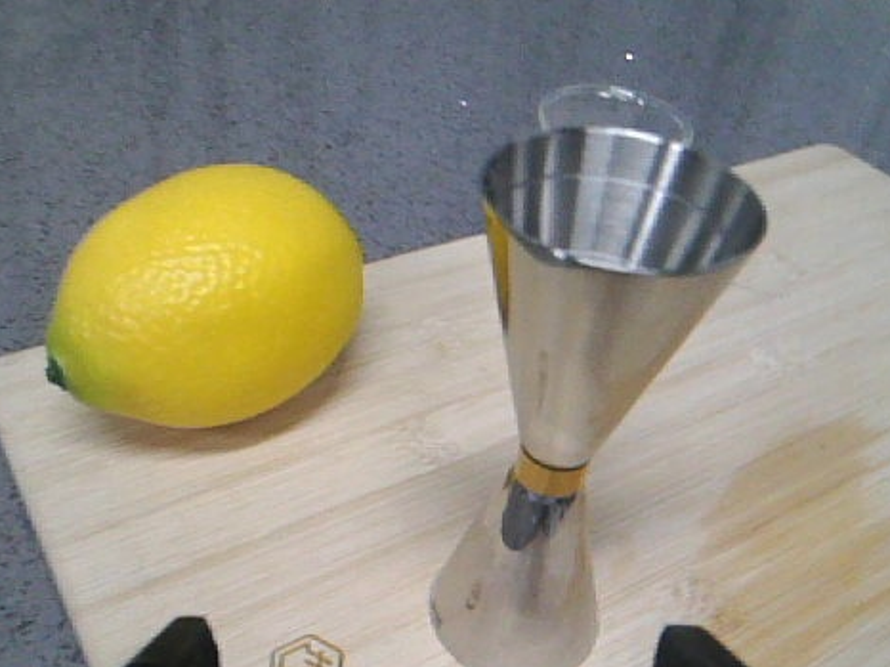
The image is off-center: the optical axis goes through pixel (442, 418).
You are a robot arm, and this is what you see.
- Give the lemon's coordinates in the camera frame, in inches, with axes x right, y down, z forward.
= (-2.2, -1.2, 9.0)
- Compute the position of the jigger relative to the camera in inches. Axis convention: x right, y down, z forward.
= (1.3, -1.3, 6.6)
